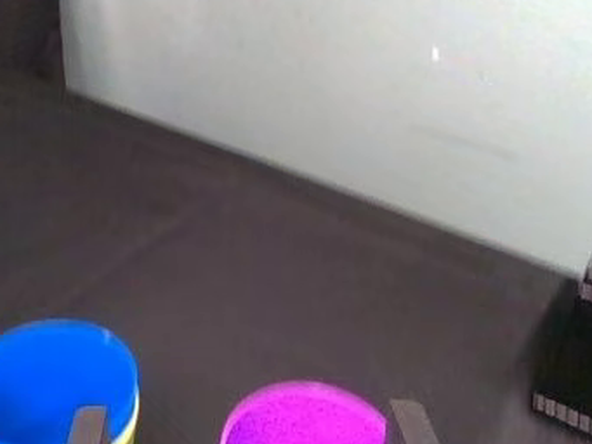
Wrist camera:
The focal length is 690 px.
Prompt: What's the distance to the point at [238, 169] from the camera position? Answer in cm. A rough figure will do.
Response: 58 cm

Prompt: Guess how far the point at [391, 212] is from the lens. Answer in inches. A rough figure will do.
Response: 22 in

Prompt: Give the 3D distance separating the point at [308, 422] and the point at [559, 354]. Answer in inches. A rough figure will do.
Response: 6 in

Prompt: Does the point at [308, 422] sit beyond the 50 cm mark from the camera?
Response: nope

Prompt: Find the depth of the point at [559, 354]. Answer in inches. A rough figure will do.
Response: 14 in

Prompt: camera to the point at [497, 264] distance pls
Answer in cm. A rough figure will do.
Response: 50 cm

